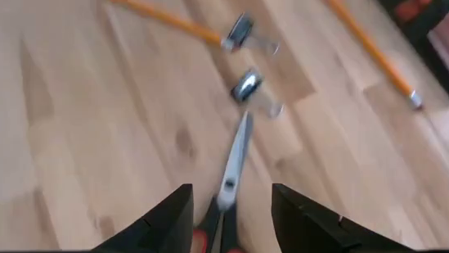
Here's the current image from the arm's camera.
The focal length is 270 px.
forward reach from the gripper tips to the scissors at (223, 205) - 12.7 centimeters
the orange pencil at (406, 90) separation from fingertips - 27.1 centimeters
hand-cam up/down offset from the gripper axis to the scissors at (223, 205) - down by 8.8 centimeters
